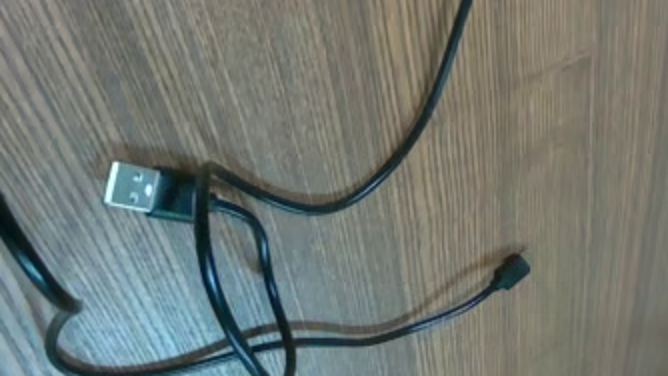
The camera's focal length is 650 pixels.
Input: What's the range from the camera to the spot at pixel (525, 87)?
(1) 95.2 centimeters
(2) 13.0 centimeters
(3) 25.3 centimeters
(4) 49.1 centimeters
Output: (3) 25.3 centimeters
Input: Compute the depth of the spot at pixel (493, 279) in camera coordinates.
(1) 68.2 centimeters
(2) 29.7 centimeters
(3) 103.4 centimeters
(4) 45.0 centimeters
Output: (2) 29.7 centimeters
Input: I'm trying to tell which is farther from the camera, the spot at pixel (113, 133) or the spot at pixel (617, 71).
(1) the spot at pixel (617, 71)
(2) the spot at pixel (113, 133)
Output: (1) the spot at pixel (617, 71)
